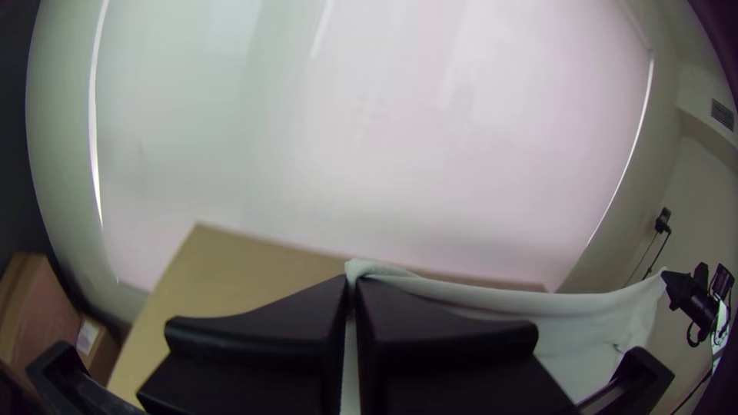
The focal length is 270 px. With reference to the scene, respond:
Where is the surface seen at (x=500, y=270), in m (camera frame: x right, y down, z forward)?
(0.503, 0.204, 0.790)

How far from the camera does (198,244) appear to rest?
1.806ft

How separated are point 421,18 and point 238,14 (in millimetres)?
386

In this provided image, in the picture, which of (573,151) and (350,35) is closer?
(350,35)

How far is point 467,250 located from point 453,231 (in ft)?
0.297

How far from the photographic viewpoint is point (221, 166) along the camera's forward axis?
0.568m

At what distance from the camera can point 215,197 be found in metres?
0.601

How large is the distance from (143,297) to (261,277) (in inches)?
27.28

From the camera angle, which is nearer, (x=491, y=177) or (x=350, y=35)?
(x=350, y=35)

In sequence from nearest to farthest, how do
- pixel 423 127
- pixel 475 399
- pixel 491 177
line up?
pixel 475 399
pixel 423 127
pixel 491 177

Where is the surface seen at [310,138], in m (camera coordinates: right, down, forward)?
(-0.090, -0.156, 0.559)

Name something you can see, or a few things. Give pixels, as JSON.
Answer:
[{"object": "shirt", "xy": [384, 270]}]

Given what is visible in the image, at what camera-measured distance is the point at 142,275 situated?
710mm

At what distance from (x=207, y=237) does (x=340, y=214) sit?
1.101 feet

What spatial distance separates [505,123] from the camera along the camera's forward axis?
56.2 cm

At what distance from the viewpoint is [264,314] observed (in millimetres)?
54

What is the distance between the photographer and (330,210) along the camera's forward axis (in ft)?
2.111

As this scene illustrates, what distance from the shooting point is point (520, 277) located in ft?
2.701
